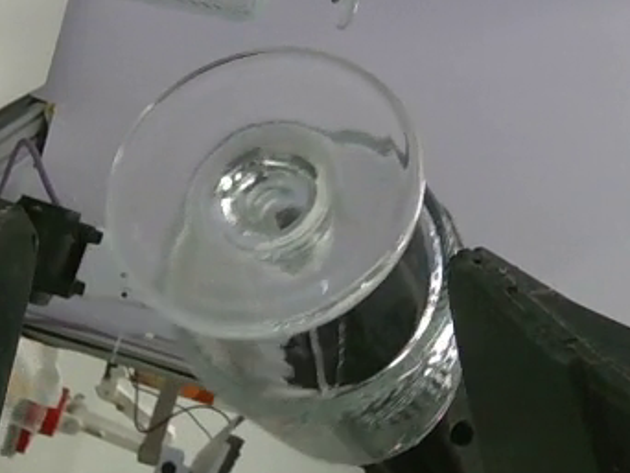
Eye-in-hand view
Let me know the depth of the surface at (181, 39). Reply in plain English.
In this image, the depth of the surface at (181, 39) is roughly 89.0 cm.
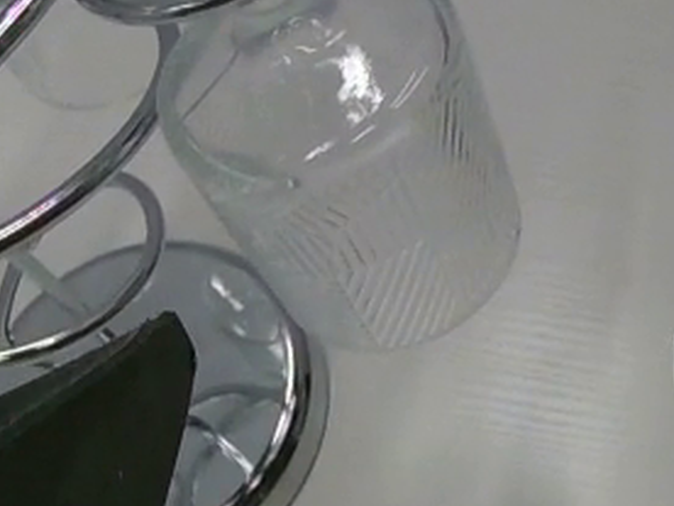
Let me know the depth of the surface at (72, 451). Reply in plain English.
In this image, the depth of the surface at (72, 451) is roughly 11.7 cm.
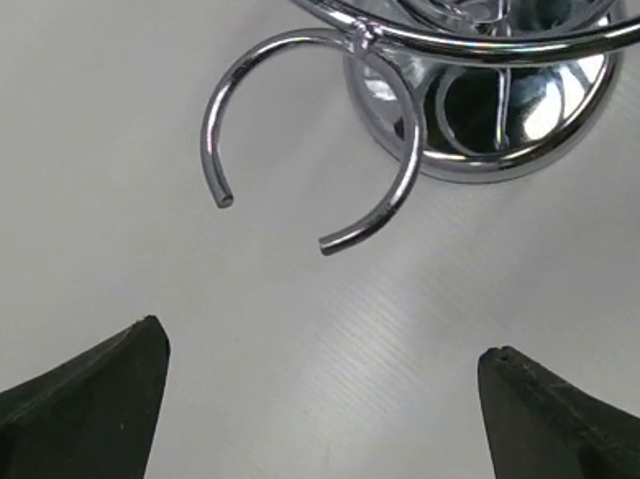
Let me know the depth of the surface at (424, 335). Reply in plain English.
In this image, the depth of the surface at (424, 335) is roughly 35.8 cm.
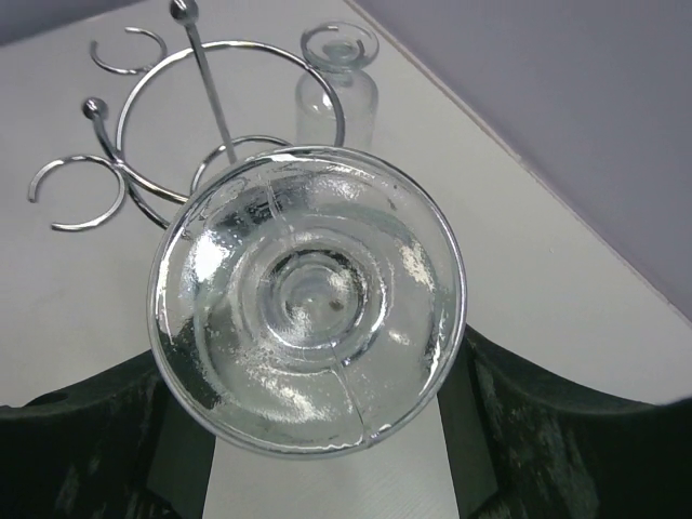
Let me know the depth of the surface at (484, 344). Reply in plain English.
In this image, the depth of the surface at (484, 344) is roughly 10.5 cm.
